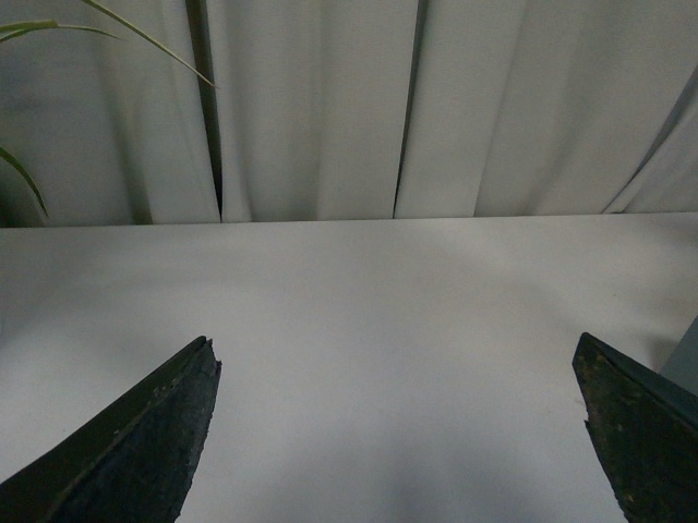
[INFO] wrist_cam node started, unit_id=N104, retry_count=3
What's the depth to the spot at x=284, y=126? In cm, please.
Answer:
46.9
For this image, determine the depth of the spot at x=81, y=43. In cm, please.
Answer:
39.1
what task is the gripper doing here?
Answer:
No clear task, gripper looks empty
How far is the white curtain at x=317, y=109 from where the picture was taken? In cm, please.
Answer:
46.1
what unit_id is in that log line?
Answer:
N104
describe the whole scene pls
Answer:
Two dark, worn-looking gripper fingers reach in from the bottom corners over an empty white surface. Behind it hang light grey-white curtains in folds, and some narrow plant leaves poke in at the upper left. Part of a plain grey object shows at the right edge.
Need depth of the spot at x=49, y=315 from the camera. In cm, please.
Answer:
38.9
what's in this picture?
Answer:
A bare white tabletop in front of pale curtains, with two dark gripper fingers at the lower edges and a few thin green leaves at the upper left.
